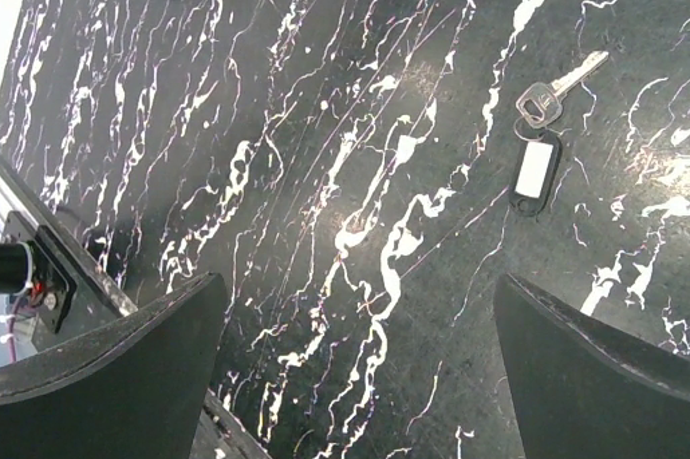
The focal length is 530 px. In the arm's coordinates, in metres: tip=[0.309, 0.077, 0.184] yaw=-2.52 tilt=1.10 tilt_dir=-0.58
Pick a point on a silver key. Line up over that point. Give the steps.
Silver key: pixel (540, 103)
Where the gripper would land: (541, 282)
Gap right in the image ≈ 0.004 m
Gap up in the image ≈ 0.099 m
Image right, in the arm's axes = (cos(yaw), sin(yaw)) = (cos(-2.52), sin(-2.52)) = (-0.813, -0.582)
Image up, in the arm's axes = (-sin(yaw), cos(yaw)) = (0.582, -0.813)
Move = gap right × image right + gap up × image up = 0.004 × (-0.813, -0.582) + 0.099 × (0.582, -0.813) = (0.054, -0.083) m
New position = tip + move = (0.309, 0.077) + (0.054, -0.083) = (0.363, -0.006) m
Distance to move = √(0.054² + (-0.083)²) = 0.099 m
Already lined up (within 0.02 m)? 0.099 ≥ 0.02, so no
